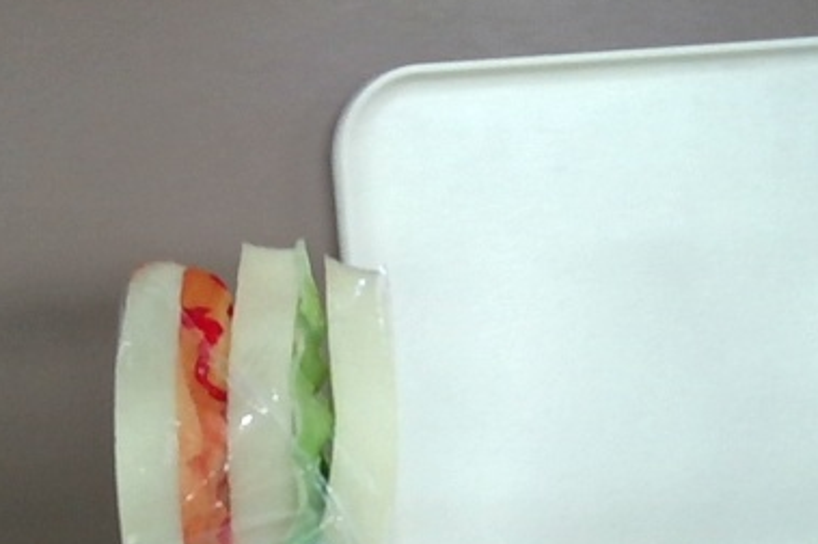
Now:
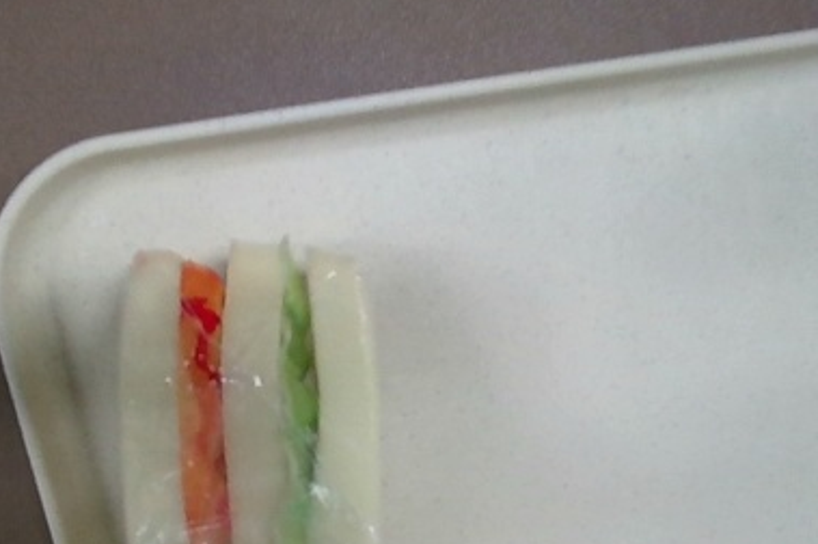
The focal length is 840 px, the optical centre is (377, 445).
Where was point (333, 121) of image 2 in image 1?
[538, 72]
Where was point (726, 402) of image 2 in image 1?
[745, 262]
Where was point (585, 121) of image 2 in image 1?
[682, 84]
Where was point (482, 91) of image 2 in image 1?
[625, 61]
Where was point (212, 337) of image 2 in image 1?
moved
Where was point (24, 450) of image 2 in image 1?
[335, 250]
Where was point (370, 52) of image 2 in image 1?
[564, 33]
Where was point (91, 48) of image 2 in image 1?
[410, 18]
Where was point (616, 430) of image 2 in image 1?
[678, 273]
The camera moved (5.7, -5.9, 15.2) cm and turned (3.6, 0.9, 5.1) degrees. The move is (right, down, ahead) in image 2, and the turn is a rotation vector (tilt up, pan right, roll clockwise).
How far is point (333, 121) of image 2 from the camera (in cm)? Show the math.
Same point in image 1: (538, 72)
Lens distortion: small
Without the rotation = (538, 72) rotated by (-3.6, -0.9, -5.1) degrees = (490, 123)
Shift in x = 490 - 333 = 157 px
Pixels from centre = 490 - 377 = 113 px
Depth = (focal length * move right - pixels from centre * move ahead) / shift = (840 * 5.7 - 113 * 15.2) / 157 = (4788 - 1717.6) / 157 = 3070.4 / 157 = 19.6 cm
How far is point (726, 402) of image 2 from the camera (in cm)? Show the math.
Same point in image 1: (745, 262)
Lens distortion: small
Without the rotation = (745, 262) rotated by (-3.6, -0.9, -5.1) degrees = (710, 287)
Shift in y = 287 - 402 = -115 px
Pixels from centre = 287 - 445 = -158 px
Depth = (focal length * move down - pixels from centre * move ahead) / shift = (840 * (-5.9) - (-158) * 15.2) / (-115) = (-4956 - (-2401.6)) / (-115) = -2554.4 / (-115) = 22.2 cm
